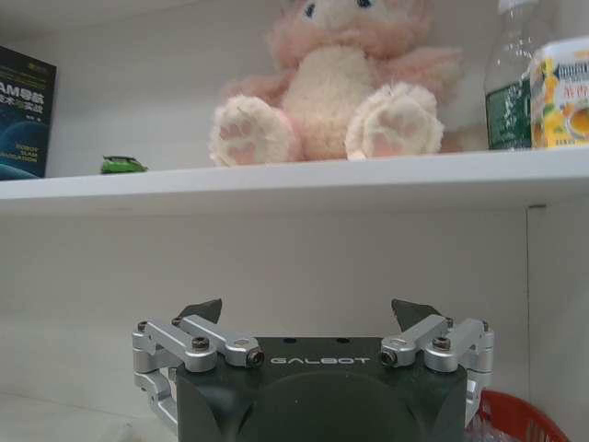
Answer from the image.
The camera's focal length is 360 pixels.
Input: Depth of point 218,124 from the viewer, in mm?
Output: 300
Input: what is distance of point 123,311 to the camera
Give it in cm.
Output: 58.7
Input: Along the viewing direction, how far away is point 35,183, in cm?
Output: 33.7
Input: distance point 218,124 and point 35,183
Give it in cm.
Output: 18.9
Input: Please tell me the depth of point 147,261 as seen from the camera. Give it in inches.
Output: 22.7
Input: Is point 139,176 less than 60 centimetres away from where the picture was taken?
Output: yes
